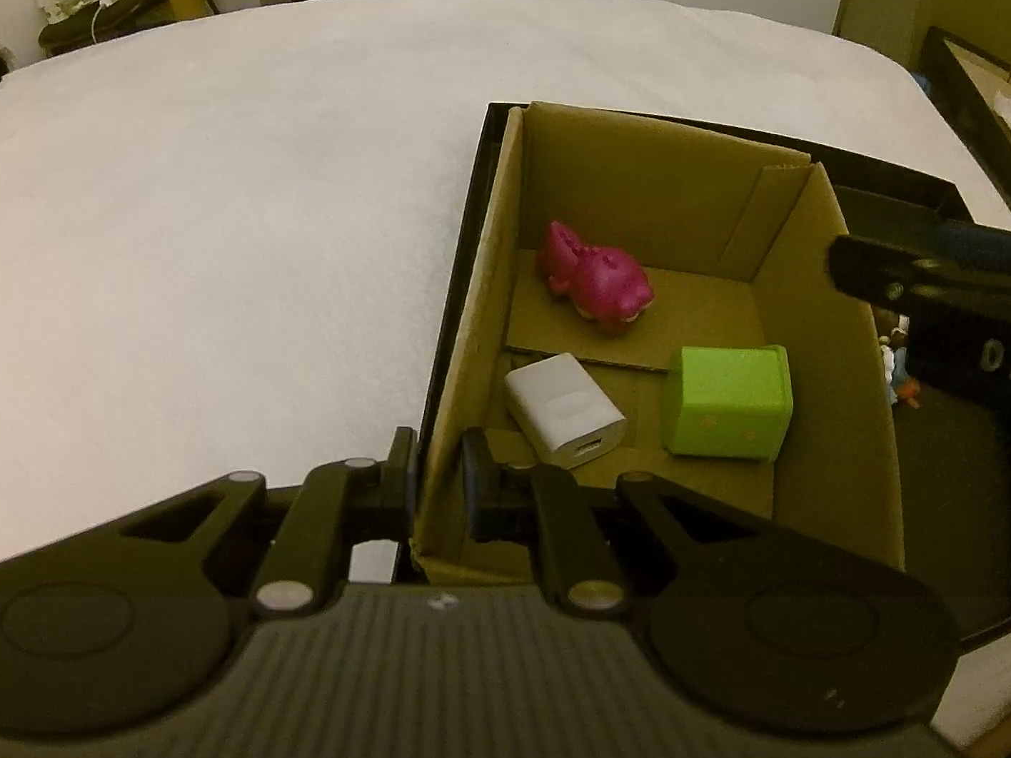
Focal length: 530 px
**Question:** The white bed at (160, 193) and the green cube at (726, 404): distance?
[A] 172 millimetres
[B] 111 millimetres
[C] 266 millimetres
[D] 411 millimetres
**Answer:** D

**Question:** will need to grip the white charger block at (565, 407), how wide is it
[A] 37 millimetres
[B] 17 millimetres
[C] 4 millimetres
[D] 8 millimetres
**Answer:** A

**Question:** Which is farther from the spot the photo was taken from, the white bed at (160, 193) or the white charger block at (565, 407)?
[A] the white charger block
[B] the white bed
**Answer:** B

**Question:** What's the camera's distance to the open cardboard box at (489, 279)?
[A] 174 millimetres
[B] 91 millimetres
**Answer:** A

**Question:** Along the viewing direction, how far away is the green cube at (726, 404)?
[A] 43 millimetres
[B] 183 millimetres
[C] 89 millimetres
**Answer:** B

